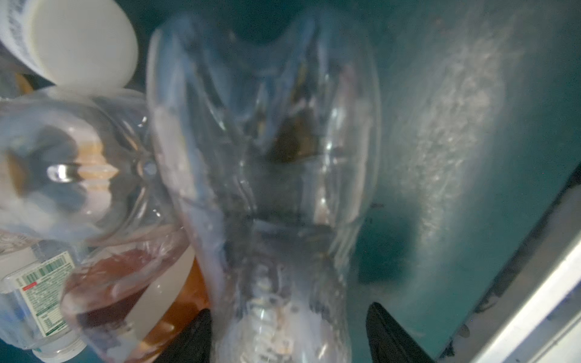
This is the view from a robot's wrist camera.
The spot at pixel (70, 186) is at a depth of 6.3 cm.
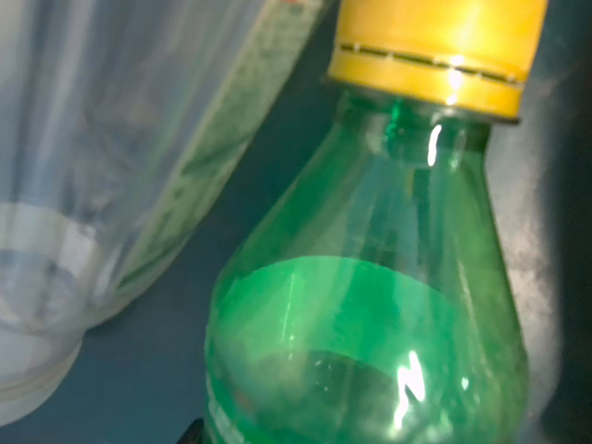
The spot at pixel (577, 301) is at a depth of 9.7 cm.
